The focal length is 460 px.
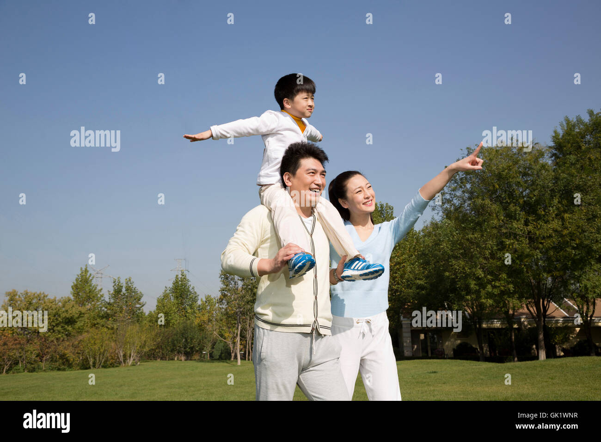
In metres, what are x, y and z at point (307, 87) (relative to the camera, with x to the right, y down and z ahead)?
(0.06, -1.28, 4.42)

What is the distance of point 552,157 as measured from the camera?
128 feet

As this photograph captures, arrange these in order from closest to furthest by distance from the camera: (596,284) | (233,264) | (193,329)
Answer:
(233,264), (596,284), (193,329)

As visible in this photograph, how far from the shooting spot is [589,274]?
88.5 feet

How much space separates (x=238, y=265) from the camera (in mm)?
2609

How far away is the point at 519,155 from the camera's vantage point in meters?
30.7

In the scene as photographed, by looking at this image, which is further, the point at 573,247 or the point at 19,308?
the point at 19,308

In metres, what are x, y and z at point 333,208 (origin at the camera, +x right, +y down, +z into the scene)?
(0.24, -0.09, 3.39)

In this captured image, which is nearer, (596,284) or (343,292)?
(343,292)

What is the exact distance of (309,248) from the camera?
118 inches

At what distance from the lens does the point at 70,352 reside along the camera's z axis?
43.2m

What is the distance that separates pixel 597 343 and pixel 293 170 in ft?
145

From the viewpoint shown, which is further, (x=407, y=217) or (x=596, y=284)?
(x=596, y=284)

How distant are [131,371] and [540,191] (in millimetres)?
32542

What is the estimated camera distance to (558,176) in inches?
1141

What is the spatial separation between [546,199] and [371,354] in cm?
2900

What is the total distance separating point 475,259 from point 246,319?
2305cm

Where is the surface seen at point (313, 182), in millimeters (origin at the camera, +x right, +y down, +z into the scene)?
(90, -260, 3145)

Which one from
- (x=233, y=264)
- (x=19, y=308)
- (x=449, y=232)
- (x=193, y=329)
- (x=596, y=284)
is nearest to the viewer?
(x=233, y=264)

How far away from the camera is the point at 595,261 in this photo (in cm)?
2717

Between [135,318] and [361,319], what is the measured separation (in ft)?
200

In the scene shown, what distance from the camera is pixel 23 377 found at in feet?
109

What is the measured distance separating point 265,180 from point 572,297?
31.8 m
